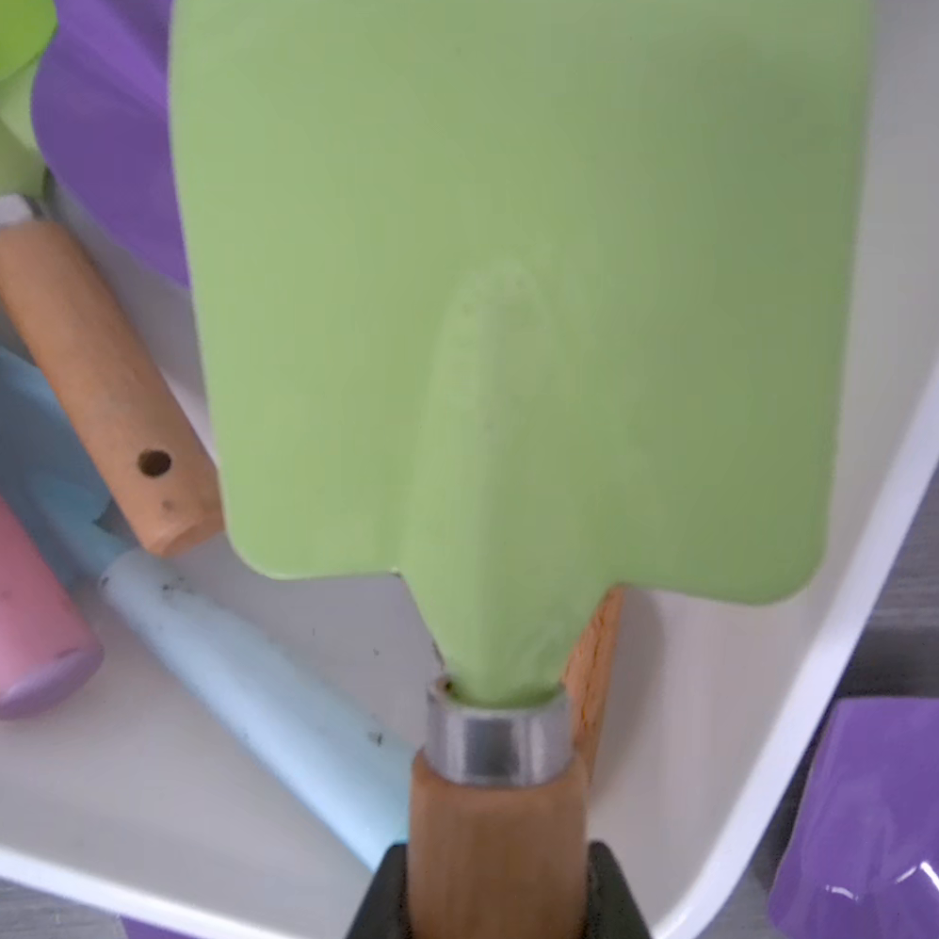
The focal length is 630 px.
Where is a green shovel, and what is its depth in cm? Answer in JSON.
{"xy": [513, 284], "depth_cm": 7.0}
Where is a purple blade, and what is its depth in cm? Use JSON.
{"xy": [904, 824], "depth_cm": 17.8}
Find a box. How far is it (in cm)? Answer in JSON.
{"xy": [904, 383], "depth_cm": 11.3}
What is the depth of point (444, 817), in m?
0.073
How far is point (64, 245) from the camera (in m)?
0.151
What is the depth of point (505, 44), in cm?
6.5
